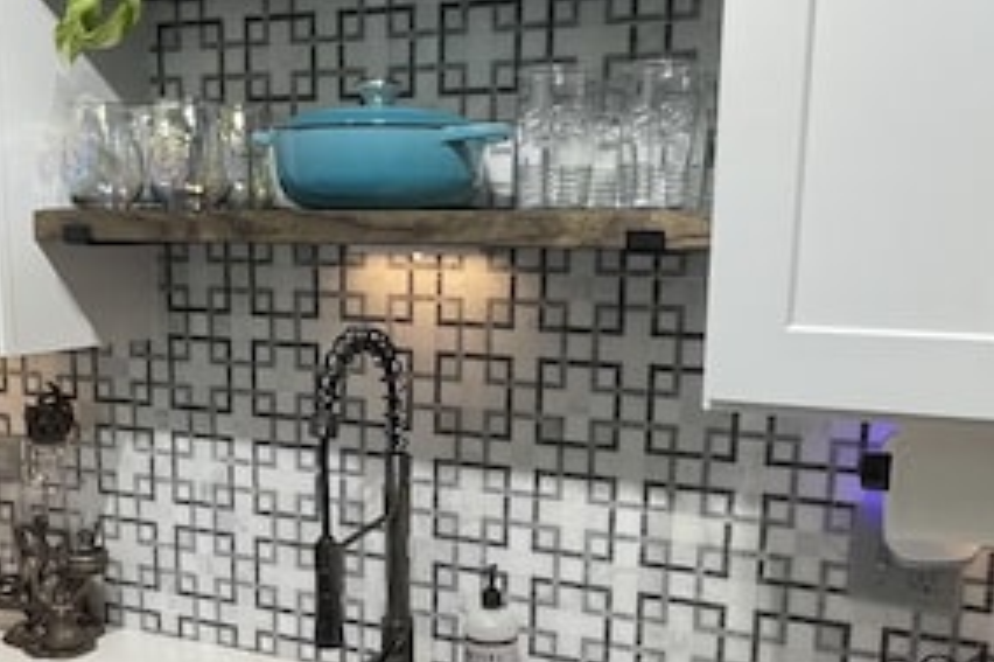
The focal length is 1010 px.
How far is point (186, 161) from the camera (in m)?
1.342
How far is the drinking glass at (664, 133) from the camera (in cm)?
110.1
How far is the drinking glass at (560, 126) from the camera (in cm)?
114.0
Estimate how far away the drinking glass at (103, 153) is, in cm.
137.7
